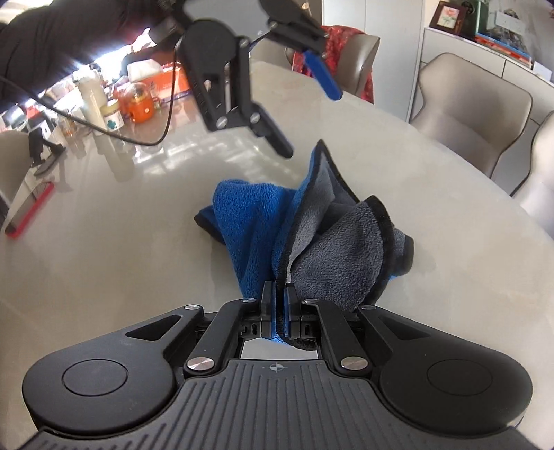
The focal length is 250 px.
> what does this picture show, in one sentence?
a black gripper is at a crumpled blue and grey cloth on a table, while another robotic gripper hovers above it.
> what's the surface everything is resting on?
a smooth, pale tabletop
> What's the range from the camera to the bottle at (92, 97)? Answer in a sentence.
The bottle at (92, 97) has a depth from the camera of 43.6 centimetres.
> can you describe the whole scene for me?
a crumpled blue and grey cloth with dark edging sits on a pale table, with a black gripper reaching in from the bottom and another dark robotic gripper with blue on it hanging in from the top. bottles and other clutter are gathered at the upper left. there are light-coloured chairs around the far side, one with something red draped over it, and white cabinets behind them.
